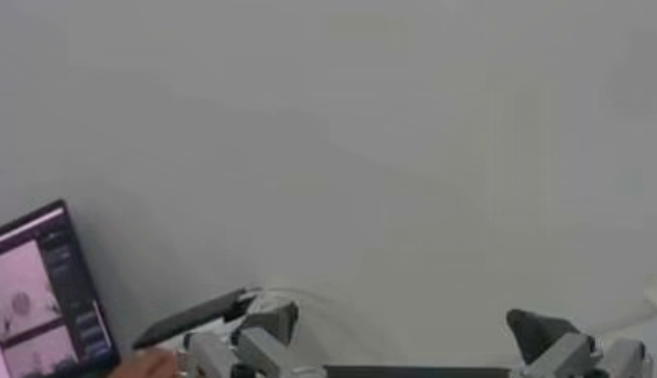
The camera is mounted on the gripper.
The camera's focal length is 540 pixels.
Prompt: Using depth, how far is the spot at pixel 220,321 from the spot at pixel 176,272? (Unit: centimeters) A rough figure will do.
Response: Close to 13 centimeters.

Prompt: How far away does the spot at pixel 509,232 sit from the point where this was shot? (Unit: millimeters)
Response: The spot at pixel 509,232 sits about 665 millimeters away.

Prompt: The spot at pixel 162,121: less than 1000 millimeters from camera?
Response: Yes

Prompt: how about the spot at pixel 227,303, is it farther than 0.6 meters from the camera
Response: Yes

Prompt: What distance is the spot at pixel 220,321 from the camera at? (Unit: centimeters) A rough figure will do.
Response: Around 70 centimeters.

